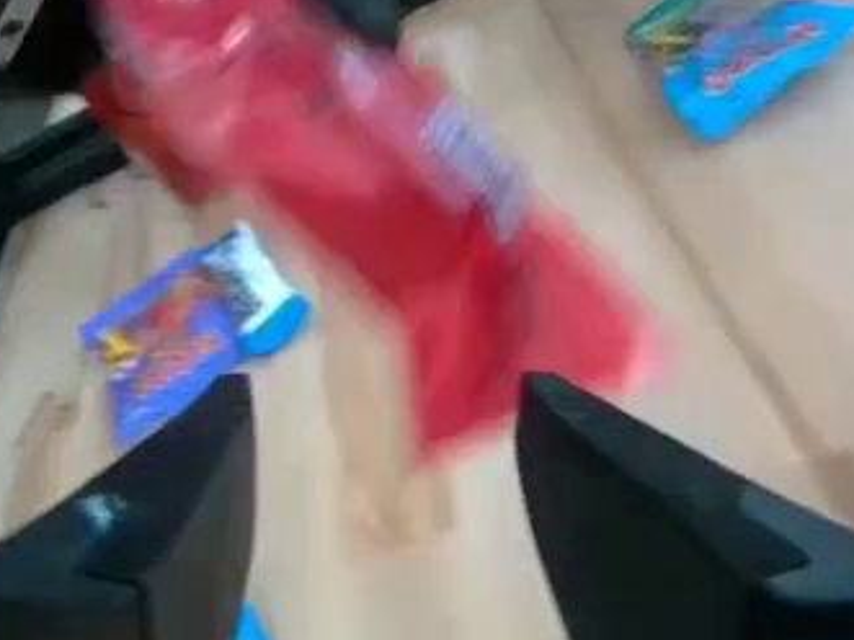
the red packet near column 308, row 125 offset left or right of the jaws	left 14 millimeters
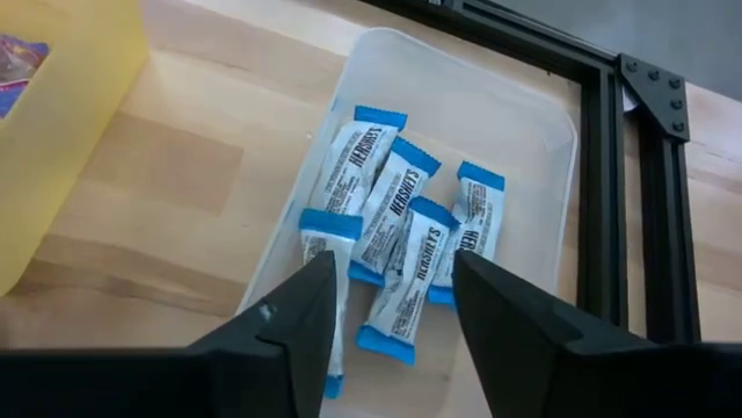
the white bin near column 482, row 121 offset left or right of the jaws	right 69 millimeters
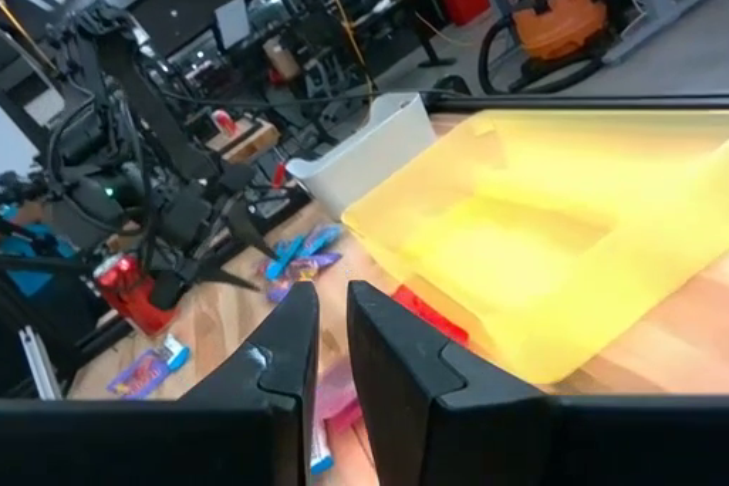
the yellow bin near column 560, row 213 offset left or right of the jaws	right 200 millimeters
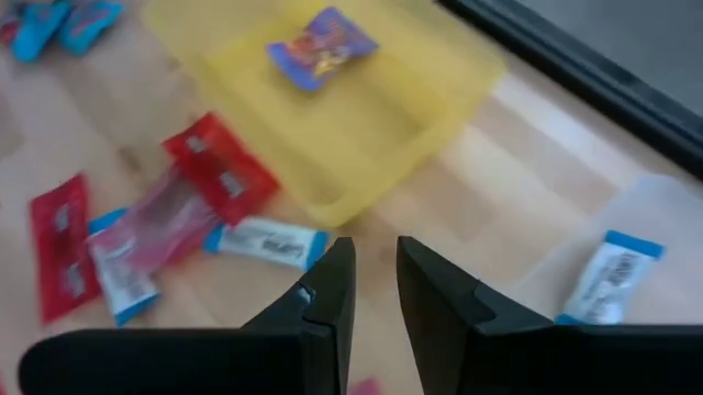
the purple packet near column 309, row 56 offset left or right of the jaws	left 51 millimeters
